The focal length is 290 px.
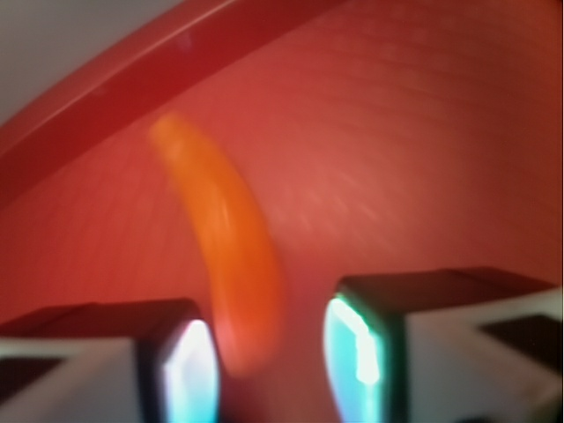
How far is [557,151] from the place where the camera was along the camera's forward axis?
84 millimetres
